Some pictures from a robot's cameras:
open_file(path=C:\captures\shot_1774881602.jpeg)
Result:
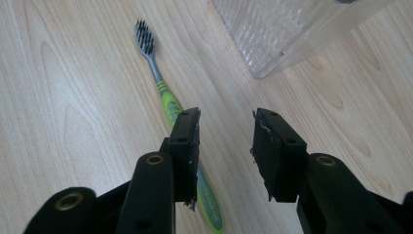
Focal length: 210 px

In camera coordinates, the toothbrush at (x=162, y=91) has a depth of 0.17 metres.
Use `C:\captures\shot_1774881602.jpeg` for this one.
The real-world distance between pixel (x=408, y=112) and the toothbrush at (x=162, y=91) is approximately 0.24 metres.
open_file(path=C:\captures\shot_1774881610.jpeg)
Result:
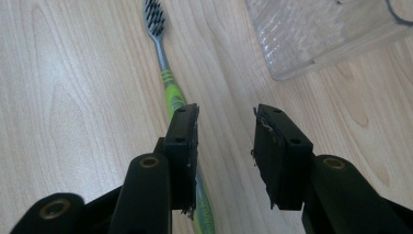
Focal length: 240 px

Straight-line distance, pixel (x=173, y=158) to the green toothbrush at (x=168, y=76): 0.10 metres.
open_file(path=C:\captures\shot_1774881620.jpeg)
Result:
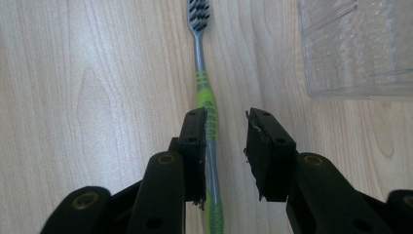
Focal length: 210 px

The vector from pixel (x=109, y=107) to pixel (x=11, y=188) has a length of 0.08 metres.
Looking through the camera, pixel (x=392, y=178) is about 0.18 metres away.
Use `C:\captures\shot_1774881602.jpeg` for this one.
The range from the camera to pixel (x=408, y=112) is 0.21 metres.
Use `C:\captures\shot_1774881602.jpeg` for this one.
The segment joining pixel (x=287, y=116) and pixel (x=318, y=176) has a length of 0.14 metres.
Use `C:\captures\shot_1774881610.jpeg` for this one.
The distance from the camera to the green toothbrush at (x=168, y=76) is 0.17 metres.
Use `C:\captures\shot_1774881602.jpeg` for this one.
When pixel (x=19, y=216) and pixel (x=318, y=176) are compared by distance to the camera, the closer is pixel (x=318, y=176).
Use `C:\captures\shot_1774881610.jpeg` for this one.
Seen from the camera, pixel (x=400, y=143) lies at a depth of 0.21 metres.
